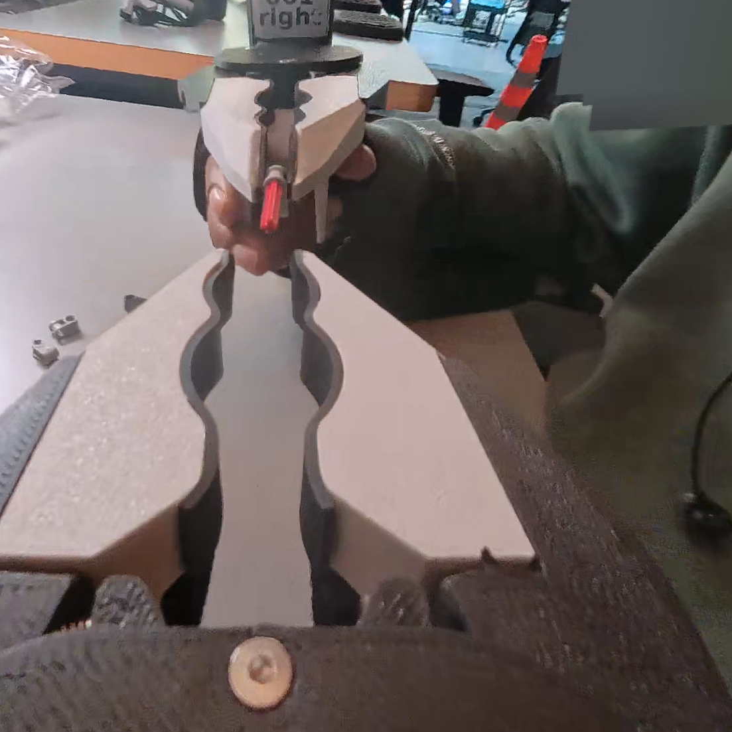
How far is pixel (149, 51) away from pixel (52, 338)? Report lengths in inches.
18.3 in
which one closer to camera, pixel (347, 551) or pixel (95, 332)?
Pixel (347, 551)
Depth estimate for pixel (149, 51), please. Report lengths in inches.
22.0 in
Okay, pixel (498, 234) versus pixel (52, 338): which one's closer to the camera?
Pixel (52, 338)
